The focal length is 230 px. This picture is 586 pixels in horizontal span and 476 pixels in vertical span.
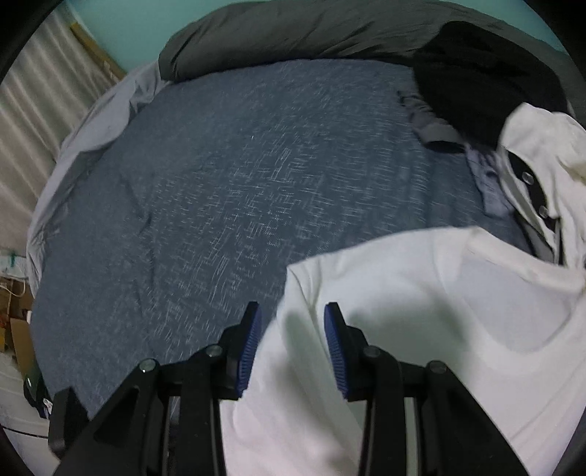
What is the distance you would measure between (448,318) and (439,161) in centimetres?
17.4

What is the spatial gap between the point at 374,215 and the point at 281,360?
149 mm

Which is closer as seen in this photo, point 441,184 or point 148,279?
point 441,184

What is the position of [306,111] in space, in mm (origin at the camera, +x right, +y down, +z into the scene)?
(19, -209, 289)

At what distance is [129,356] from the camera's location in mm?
198

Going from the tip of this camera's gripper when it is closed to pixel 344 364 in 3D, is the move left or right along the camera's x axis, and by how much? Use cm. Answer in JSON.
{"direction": "right", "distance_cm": 1.9}

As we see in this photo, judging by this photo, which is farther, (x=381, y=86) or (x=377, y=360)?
(x=381, y=86)

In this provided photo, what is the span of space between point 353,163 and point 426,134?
9.8 cm

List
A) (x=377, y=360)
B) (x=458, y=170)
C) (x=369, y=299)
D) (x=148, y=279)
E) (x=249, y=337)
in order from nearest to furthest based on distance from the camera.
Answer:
(x=377, y=360) → (x=249, y=337) → (x=369, y=299) → (x=458, y=170) → (x=148, y=279)

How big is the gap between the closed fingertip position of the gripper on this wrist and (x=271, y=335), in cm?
5.3

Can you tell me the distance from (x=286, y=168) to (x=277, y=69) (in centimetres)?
34.5

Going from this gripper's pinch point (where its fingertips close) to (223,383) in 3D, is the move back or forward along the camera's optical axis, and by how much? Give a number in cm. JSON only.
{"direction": "back", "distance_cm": 6.0}

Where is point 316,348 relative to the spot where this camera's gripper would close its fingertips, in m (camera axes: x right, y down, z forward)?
(0.017, 0.036, 0.028)

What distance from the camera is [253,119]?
0.31 metres

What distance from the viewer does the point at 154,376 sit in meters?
0.06

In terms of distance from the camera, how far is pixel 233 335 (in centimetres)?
9.4

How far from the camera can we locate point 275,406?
0.476 feet

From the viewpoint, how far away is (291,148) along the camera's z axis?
0.26 meters

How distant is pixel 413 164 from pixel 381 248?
0.12 m

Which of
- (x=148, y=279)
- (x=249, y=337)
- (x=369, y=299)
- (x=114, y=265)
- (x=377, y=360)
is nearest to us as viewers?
(x=377, y=360)

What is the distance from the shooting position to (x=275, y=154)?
0.26m

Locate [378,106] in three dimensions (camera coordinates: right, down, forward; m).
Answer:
(0.125, -0.212, 0.261)

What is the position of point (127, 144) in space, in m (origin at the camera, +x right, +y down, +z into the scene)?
(-0.498, -0.322, 0.484)

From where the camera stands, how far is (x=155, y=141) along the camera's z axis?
0.41 metres

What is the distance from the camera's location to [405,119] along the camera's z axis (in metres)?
0.23

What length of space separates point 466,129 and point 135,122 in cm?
90.7

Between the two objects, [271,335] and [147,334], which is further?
[147,334]
